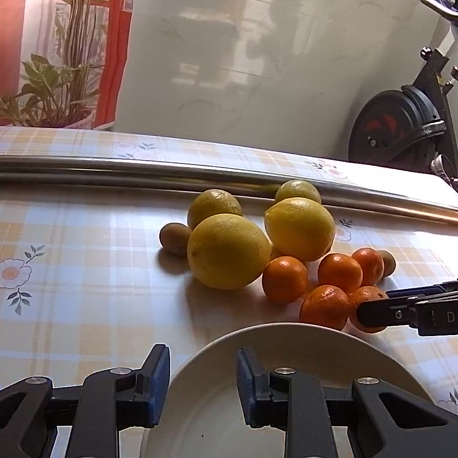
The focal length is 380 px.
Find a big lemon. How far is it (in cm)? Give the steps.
Pixel: (229, 251)
Edges: (191, 234), (262, 270)
Size in the image = √((262 − 191)² + (270 − 234)²) = 80 px
Actual size ≈ 5.7 cm
Distance = focal length × actual size ÷ size in the image = 380 × 5.7 ÷ 80 = 27.1 cm
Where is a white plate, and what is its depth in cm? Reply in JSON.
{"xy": [201, 424], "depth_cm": 20.1}
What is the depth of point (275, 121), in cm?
151.0
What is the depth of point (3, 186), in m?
0.332
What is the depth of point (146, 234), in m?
0.323
